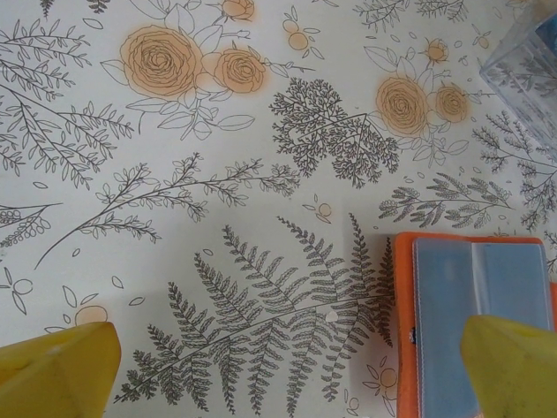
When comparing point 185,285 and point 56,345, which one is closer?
point 56,345

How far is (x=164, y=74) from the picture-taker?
178 millimetres

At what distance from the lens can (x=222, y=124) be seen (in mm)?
183

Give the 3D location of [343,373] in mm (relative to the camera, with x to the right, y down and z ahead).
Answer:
(35, 88, 182)

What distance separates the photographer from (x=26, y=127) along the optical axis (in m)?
0.155

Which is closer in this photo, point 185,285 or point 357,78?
point 185,285

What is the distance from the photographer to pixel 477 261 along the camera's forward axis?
8.12 inches

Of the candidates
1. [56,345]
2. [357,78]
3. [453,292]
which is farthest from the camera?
[357,78]

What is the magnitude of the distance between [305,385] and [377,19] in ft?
0.749

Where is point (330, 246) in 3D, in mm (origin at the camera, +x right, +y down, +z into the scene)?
(29, 21, 191)

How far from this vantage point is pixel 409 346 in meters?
0.164

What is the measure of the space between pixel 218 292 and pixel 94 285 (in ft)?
0.182

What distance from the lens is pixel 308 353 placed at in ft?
0.585

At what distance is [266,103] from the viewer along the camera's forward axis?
7.59 inches

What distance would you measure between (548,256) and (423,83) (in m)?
0.153

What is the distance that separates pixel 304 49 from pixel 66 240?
0.164 m

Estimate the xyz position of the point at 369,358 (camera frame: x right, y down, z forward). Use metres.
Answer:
(0.050, 0.082, 0.188)

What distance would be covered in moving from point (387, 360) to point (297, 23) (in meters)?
0.204

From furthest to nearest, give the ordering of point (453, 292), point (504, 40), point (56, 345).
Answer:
point (504, 40) → point (453, 292) → point (56, 345)

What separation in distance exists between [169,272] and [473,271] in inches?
6.83

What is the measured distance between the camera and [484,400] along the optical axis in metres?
0.084

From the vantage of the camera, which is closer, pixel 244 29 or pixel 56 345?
pixel 56 345

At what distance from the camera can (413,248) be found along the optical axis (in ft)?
0.575
